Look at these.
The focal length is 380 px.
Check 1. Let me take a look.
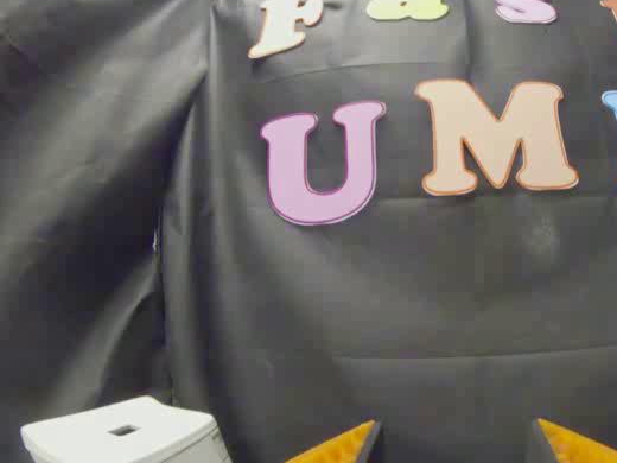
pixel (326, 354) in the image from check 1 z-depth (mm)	704
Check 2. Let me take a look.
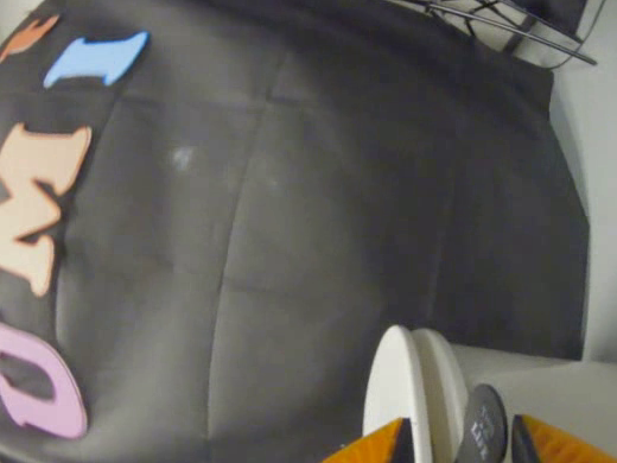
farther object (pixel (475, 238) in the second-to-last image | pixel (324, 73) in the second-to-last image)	pixel (324, 73) in the second-to-last image
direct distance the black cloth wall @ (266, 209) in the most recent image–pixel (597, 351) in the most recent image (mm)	510
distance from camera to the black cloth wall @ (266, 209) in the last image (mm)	564
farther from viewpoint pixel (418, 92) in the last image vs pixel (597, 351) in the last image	pixel (418, 92) in the last image
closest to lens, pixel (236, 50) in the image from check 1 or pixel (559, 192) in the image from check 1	pixel (559, 192) in the image from check 1
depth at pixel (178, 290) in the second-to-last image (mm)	803
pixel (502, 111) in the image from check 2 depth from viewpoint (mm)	545
